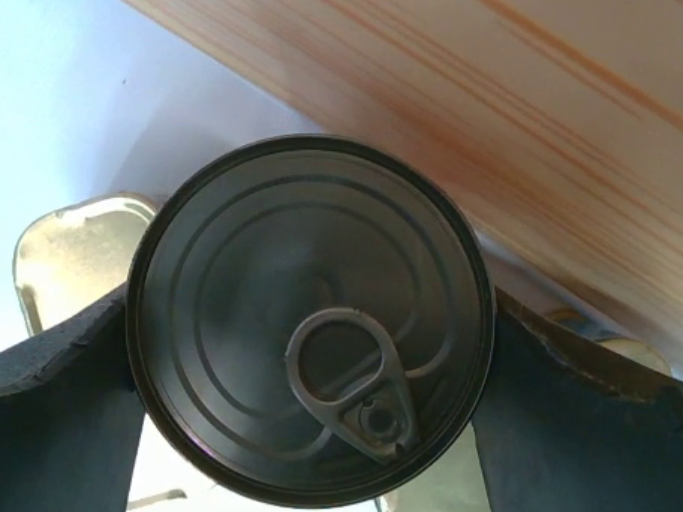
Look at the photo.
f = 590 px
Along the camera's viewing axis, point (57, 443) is nine centimetres out.
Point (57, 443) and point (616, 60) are nine centimetres apart.
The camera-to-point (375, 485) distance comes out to twelve centimetres.
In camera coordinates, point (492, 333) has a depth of twelve centimetres.
